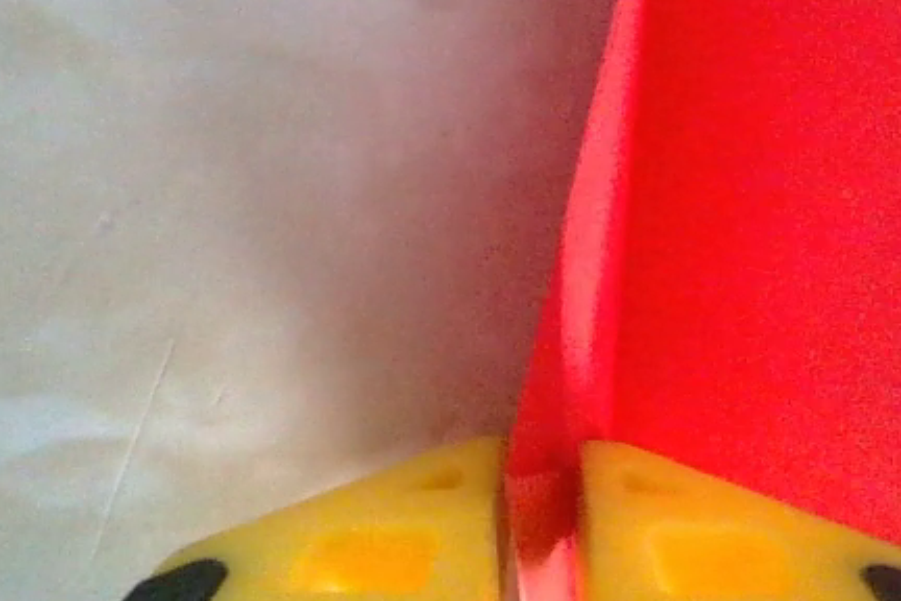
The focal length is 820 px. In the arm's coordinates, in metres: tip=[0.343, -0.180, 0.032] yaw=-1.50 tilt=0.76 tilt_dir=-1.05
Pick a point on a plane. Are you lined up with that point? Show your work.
Plane: at (864, 132)
Where the gripper would land if lowered vertically: (458, 428)
Gap right in the image ~ 0.039 m
Gap up in the image ~ 0.038 m
Image right, in the arm's axes = (cos(yaw), sin(yaw)) = (cos(-1.50), sin(-1.50)) = (0.071, -0.997)
Image up, in the arm's axes = (-sin(yaw), cos(yaw)) = (0.997, 0.071)
Move = gap right * image right + gap up * image up = 0.039 * (0.071, -0.997) + 0.038 * (0.997, 0.071) = (0.041, -0.036) m
Target = tip + move = (0.343, -0.180) + (0.041, -0.036) = (0.384, -0.216) m
Length of the move = sqrt(0.041**2 + (-0.036)**2) = 0.055 m
Lined up (within 0.02 m)? 0.055 >= 0.02, so no
